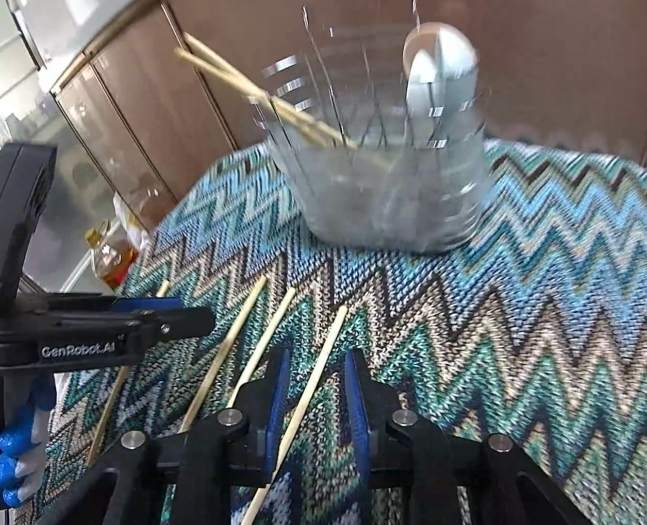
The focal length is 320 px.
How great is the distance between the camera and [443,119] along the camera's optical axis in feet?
0.463

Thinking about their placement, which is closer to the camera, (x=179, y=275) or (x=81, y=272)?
(x=179, y=275)

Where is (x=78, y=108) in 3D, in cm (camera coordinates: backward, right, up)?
(-51.7, -57.4, 37.3)

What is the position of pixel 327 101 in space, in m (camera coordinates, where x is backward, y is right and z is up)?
(-0.206, 0.003, 0.115)

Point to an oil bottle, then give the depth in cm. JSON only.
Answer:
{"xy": [112, 255], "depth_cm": 79.3}

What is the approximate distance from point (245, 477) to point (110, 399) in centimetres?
22.9

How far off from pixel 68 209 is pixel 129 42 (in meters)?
1.817

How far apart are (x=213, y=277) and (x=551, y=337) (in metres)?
0.268

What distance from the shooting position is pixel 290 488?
14.4 cm

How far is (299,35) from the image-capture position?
28.8 cm

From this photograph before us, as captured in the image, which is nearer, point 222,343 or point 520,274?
point 520,274

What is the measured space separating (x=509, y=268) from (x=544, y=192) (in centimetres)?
9.7

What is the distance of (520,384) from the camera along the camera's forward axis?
5.74 inches

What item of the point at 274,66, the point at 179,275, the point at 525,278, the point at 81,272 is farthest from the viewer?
the point at 81,272

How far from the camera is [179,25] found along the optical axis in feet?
1.008

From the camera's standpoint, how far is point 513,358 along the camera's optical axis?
0.516 ft

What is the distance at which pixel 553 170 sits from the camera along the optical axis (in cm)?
23.7

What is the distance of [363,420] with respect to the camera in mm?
79
